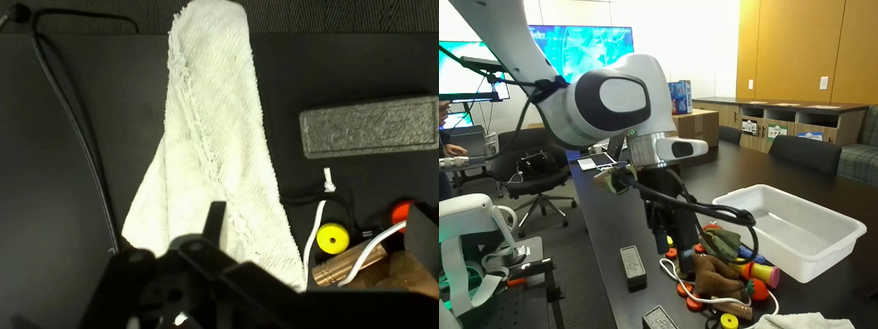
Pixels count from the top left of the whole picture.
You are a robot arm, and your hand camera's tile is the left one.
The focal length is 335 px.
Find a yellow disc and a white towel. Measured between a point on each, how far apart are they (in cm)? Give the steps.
Yellow disc: at (333, 238), depth ≈ 38.7 cm
White towel: at (216, 137), depth ≈ 36.9 cm
Difference in the image plane ≈ 17.6 cm
Depth difference = 38.7 - 36.9 = 1.8 cm
Total distance = sqrt(difference in the image plane^2 + depth difference^2) = sqrt(17.6^2 + 1.8^2) = 17.7 cm
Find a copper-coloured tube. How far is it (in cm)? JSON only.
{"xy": [349, 264], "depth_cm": 37.9}
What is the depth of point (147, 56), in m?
0.393
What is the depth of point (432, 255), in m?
0.128
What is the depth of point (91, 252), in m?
0.521
